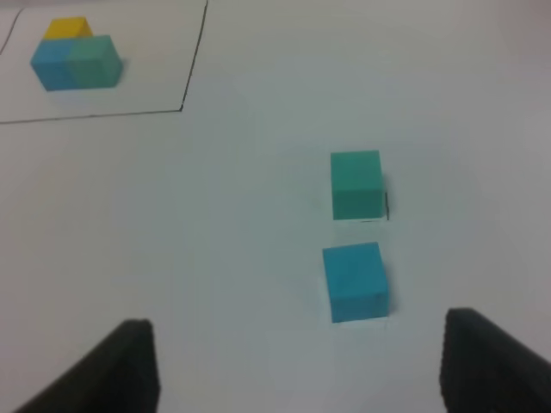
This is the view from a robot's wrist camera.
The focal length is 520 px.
camera range to the spot at (x=537, y=118) (m): 0.49
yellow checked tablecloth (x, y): No yellow checked tablecloth in view
the spot at (x=331, y=282) depth (from camera) (m): 0.36
sensor-to-teal-green cube @ (x=356, y=185) distance (m): 0.41
